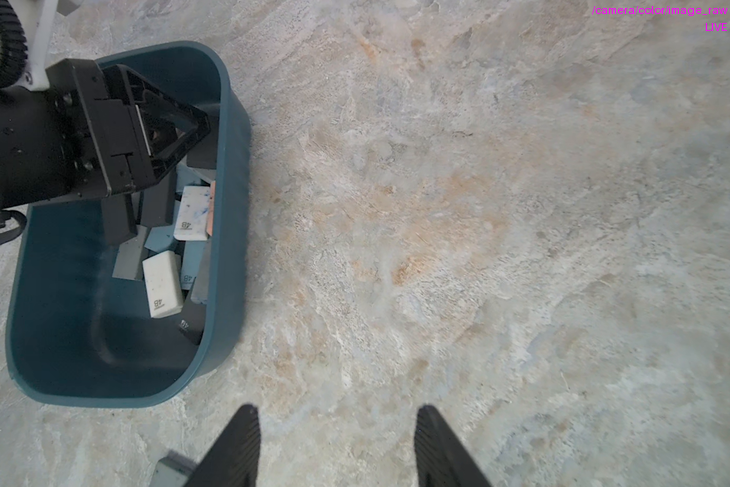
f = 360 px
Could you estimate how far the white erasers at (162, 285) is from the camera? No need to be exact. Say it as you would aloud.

Two hundred seventy-nine millimetres

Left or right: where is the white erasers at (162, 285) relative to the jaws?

Left

